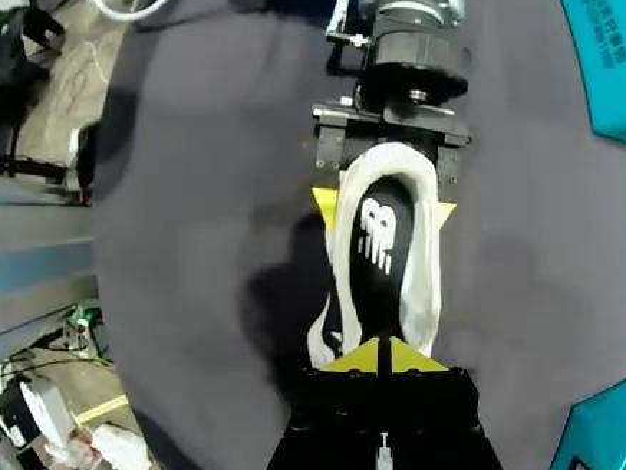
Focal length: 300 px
> If you stretched a string from point 355,282 straight to point 302,3, how long would it be?
31.1 cm.
> what depth is point 302,3 at
27.6 cm.
> Camera distance of point 355,282?
25.0 cm.
> How far from point 214,275 is point 216,270?
0.5 cm.
> Any idea how far point 216,164 is from point 542,95?
38.1 cm.
